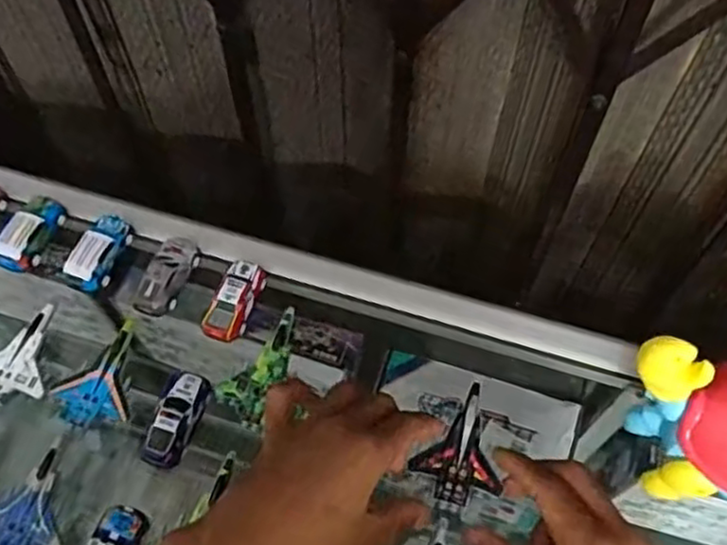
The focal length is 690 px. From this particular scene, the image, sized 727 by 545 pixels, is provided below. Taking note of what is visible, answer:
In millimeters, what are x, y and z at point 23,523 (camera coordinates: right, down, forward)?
(-207, 153, 420)

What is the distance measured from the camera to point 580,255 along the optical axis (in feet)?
2.922

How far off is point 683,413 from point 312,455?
21.6cm

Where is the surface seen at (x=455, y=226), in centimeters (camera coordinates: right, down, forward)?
(12.2, -6.1, 91.3)

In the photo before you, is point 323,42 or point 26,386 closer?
point 26,386

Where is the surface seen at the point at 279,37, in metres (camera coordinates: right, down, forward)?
(-0.081, -0.228, 0.671)

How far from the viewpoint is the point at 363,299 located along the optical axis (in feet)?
1.831

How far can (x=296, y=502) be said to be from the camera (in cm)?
34.6

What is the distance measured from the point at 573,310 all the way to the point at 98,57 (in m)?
0.665

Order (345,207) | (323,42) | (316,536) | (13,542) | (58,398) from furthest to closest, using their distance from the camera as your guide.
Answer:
(345,207) → (323,42) → (58,398) → (13,542) → (316,536)

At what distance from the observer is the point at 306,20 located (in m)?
0.673

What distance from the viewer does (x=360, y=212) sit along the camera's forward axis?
37.23 inches

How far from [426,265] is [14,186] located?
1.737 feet

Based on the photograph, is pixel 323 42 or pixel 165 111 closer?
pixel 323 42

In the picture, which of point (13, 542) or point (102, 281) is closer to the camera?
point (13, 542)

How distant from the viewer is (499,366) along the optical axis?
617 millimetres

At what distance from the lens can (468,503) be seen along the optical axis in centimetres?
42.8

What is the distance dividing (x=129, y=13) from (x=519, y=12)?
1.261 ft

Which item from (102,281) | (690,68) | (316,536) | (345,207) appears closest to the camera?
(316,536)

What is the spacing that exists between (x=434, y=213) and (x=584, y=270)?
208mm

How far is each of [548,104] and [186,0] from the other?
0.382 m

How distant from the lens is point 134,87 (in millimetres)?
771

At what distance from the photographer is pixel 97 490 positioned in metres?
0.478
